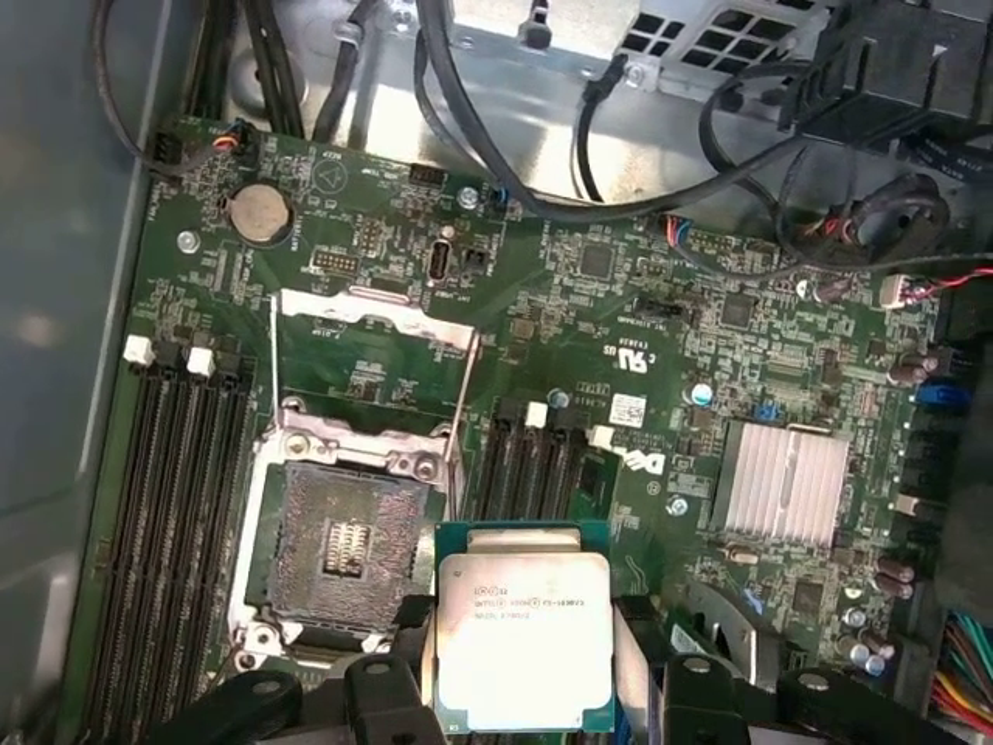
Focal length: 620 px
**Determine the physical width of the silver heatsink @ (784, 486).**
4.7 cm

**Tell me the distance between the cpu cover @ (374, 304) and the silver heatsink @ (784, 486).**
16.7 cm

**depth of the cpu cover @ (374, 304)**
22.5 cm

